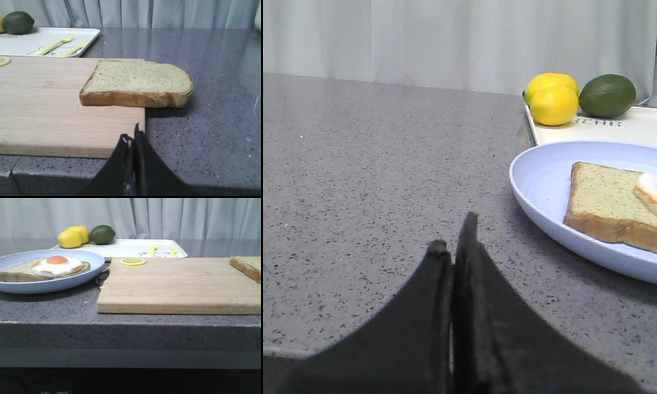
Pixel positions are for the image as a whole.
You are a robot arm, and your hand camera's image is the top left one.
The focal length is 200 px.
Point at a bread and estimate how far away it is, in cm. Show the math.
Pixel: (138, 83)
Opposite edges: (87, 81), (192, 85)
Size in pixels = sqrt((192 - 87)^2 + (85 - 81)^2) = 105 px
True size ≈ 13.9 cm
Depth = focal length * true size / size in pixels = 200 * 13.9 / 105 = 26.5 cm
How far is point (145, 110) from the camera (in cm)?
27.1
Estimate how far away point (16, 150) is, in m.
0.198
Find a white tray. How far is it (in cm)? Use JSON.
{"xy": [24, 40], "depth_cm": 56.4}
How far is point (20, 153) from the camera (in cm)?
20.0
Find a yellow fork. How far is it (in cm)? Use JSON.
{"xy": [55, 43], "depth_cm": 50.6}
